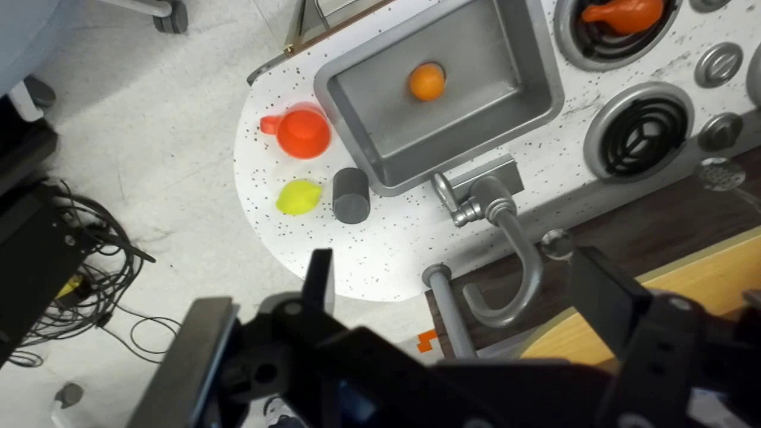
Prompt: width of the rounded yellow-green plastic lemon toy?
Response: 4.7cm

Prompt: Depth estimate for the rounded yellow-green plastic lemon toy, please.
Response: 52.2cm

